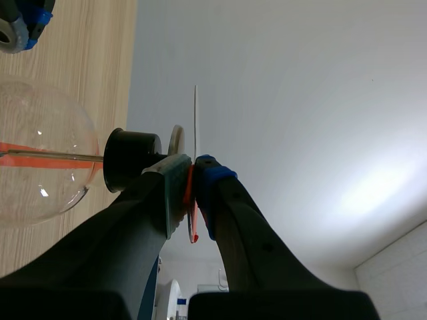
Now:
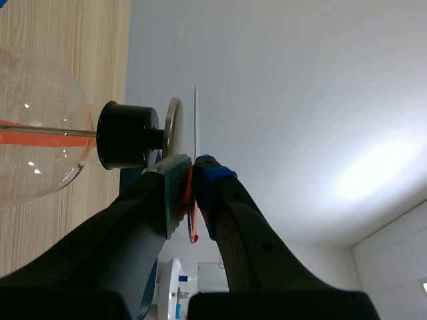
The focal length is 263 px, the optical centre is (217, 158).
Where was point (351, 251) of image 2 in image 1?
[354, 273]
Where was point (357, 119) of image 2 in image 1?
[355, 139]
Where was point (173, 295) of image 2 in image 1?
[171, 318]
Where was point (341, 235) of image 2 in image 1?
[344, 255]
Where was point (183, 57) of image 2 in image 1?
[184, 79]
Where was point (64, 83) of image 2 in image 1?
[73, 110]
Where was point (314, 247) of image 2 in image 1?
[316, 268]
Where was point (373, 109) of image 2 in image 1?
[371, 128]
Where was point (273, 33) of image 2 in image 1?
[271, 56]
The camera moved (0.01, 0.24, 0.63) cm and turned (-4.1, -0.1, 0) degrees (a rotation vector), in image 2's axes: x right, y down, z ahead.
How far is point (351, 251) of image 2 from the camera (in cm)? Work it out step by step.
Same point in image 1: (354, 273)
Lens distortion: small
With the camera's turn undone = (354, 273) rotated by (4.1, 0.1, 0) degrees = (351, 251)
Parallax in x = 351 - 351 = 0 px, too small to triangulate
Depth ≈ 276.2 cm
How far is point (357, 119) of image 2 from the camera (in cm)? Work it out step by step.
Same point in image 1: (355, 139)
Lens distortion: small
With the camera's turn undone = (355, 139) rotated by (4.1, 0.1, 0) degrees = (357, 120)
Parallax in y = 120 - 119 = 1 px, too small to triangulate
Depth ≈ 127.8 cm
